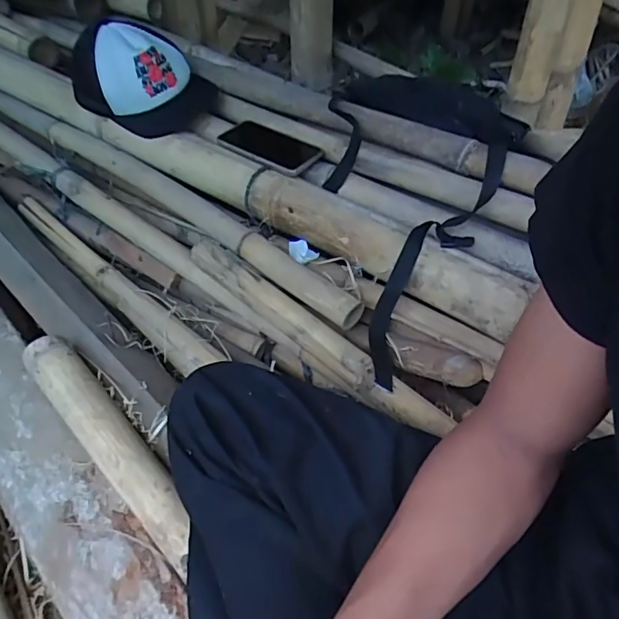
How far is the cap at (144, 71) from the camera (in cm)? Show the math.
Edges: (77, 41), (212, 110)
True span ≈ 27.3 cm
Apparent span = √((212 - 77)² + (110 - 41)²) = 152 px
Focal length ≈ 510 px
Distance = focal length · true span / apparent span = 510 · 27.3 / 152 = 91.6 cm
